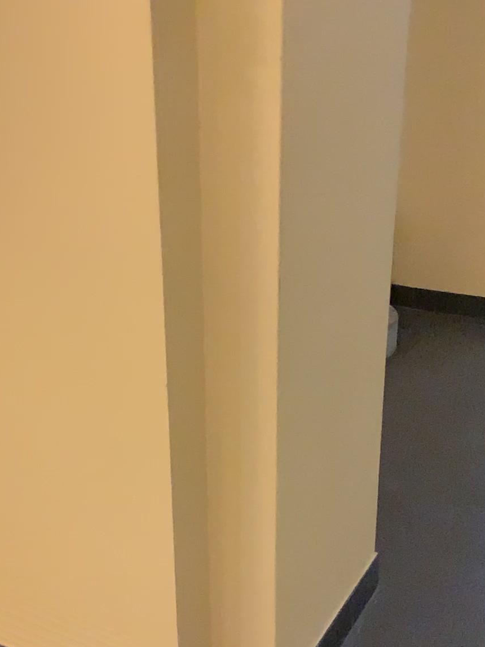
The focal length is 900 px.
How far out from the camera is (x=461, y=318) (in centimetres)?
392

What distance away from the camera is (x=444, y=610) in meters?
2.12

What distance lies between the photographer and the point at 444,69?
142 inches

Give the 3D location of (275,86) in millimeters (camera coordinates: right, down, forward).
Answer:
(47, -347, 1332)

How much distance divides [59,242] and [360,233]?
60cm

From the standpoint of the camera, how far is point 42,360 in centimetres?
154

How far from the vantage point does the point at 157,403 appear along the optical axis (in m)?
1.46

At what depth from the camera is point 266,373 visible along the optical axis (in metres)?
1.49

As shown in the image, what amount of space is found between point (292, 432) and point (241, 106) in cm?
58

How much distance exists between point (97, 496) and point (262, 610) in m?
0.37

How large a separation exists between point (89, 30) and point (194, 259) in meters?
0.38

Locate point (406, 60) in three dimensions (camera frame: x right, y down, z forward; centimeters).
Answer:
(64, -103, 363)

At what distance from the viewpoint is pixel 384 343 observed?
86.9 inches

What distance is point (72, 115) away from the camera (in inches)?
52.9

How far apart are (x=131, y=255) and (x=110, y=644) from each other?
0.80m

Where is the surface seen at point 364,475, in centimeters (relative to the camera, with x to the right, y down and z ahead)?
(27, 33, 198)

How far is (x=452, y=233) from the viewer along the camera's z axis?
3867mm
